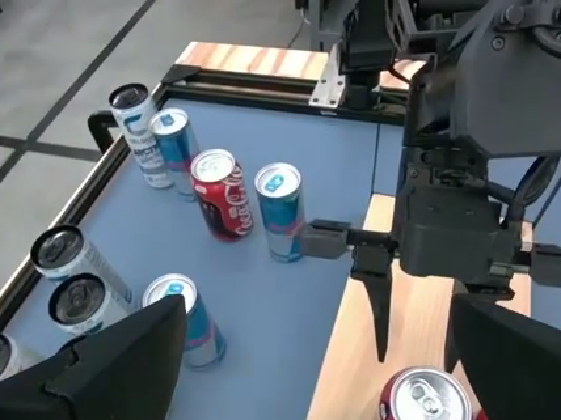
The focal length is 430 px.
Operator: Horizontally in the image, is the blue-topped can at (279, 177) on the left or the right of the Coke can at (425, 401)?
Robot: left
Operator: Looking at the Coke can at (425, 401), would the red cola can at (215, 168) have to come closer to the camera or go farther from it to end up there?
Robot: closer
Operator: Compared to the red cola can at (215, 168), is the Coke can at (425, 401) more to the left or to the right in this photo?
Robot: right
Operator: Along the camera's depth axis, is the blue-topped can at (279, 177) farther or closer than the Coke can at (425, 401)?
Robot: farther
Operator: In the image, is the blue-topped can at (279, 177) down or up with respect to the Coke can at (425, 401)?
Robot: up
